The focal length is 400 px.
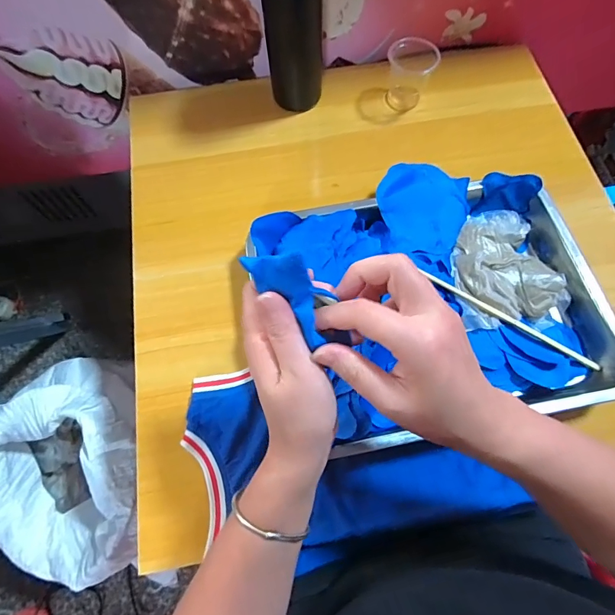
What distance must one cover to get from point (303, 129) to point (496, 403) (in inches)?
19.29

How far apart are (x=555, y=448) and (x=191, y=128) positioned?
1.913 feet

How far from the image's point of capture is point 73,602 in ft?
2.58

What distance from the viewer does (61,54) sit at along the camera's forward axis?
55.6cm

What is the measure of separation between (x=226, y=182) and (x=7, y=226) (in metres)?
0.86

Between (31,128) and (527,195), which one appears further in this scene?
(31,128)

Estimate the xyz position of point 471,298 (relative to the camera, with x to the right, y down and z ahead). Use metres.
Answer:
(0.170, -0.010, 0.410)

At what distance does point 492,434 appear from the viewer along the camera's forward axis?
22.9 cm

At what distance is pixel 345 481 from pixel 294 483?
0.16 m

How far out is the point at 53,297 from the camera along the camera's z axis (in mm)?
999

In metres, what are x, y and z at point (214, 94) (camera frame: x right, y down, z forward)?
(-0.145, -0.332, 0.618)

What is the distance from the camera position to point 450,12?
60.6 cm

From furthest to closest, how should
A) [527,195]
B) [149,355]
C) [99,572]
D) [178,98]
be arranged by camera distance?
[178,98] → [99,572] → [527,195] → [149,355]

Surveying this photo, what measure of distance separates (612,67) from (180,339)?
1309mm

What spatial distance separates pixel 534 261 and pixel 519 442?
0.965ft

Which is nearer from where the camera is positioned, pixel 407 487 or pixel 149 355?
pixel 407 487

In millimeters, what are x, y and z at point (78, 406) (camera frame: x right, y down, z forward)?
(-327, 142, 566)

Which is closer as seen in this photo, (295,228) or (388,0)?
(295,228)

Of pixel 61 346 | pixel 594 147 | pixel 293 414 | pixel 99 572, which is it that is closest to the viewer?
pixel 293 414

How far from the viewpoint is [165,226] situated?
0.50 metres

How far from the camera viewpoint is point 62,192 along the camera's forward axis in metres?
0.91

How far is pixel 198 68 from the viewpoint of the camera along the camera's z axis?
0.60 metres

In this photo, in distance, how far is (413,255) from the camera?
1.431 ft
